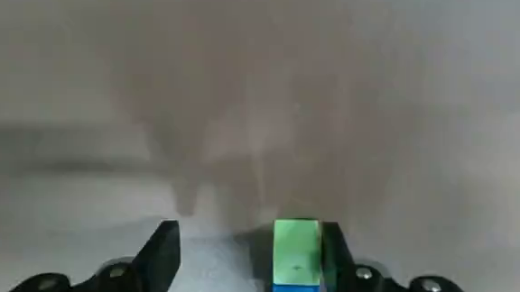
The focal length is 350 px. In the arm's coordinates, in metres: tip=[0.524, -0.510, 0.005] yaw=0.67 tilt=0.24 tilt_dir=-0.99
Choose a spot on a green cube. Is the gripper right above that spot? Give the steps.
Green cube: pixel (297, 250)
Going straight down, the gripper lands at: (252, 231)
Offset right in the picture ≈ 0.020 m
Offset up in the picture ≈ -0.003 m
Picture right, in the arm's axes = (cos(yaw), sin(yaw)) = (cos(0.67), sin(0.67)) = (0.784, 0.621)
Picture up, in the arm's axes = (-sin(yaw), cos(yaw)) = (-0.621, 0.784)
Move = offset right * picture right + offset up * picture up = 0.020 * (0.784, 0.621) + (-0.003) * (-0.621, 0.784) = (0.018, 0.010) m
Target = tip + move = (0.524, -0.510) + (0.018, 0.010) = (0.542, -0.500) m
Length of the move = sqrt(0.018^2 + 0.010^2) = 0.021 m
Lined up (within 0.02 m)? 0.021 >= 0.02, so no
